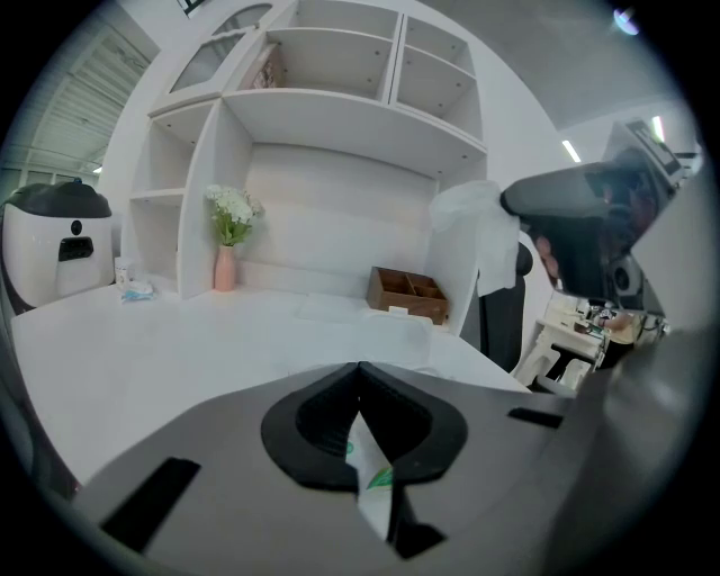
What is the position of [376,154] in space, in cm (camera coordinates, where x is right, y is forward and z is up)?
(5.8, 47.9, 43.3)

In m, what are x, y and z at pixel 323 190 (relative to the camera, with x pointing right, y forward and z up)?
(-0.118, 0.514, 0.314)

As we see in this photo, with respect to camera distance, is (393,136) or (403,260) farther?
(403,260)

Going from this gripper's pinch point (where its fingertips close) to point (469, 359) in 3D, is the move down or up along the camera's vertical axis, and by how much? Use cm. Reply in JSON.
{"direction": "down", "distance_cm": 10.2}

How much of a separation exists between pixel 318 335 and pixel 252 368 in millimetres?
139

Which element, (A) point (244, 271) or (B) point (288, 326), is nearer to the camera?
(B) point (288, 326)

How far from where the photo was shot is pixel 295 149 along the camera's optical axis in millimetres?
467

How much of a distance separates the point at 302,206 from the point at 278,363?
48.5 cm

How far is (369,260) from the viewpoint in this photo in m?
0.58

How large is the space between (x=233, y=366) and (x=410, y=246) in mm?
592

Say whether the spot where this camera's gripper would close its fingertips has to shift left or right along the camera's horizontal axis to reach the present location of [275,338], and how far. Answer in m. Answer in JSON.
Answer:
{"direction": "left", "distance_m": 0.153}

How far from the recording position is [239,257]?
51.0cm

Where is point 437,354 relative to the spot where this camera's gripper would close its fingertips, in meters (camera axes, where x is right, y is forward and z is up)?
(0.148, 0.198, -0.087)

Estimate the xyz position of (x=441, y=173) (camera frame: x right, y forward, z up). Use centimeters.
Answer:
(29.2, 50.2, 39.5)

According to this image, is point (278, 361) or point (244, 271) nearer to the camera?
point (278, 361)

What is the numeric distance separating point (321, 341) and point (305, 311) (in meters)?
0.14

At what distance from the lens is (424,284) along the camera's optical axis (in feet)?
1.68

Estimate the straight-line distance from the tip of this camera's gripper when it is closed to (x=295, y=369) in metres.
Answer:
0.15

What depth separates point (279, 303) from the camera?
1.400ft

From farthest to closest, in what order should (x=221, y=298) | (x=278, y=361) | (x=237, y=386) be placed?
1. (x=221, y=298)
2. (x=278, y=361)
3. (x=237, y=386)

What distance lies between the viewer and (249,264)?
50.8 centimetres

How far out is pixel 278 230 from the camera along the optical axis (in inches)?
20.36

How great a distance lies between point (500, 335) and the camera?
486mm

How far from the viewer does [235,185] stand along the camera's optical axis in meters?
0.41

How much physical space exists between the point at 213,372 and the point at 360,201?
57.6 centimetres

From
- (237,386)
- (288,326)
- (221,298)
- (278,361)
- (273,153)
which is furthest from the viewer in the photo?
(273,153)

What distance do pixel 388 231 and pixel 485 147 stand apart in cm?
39.0
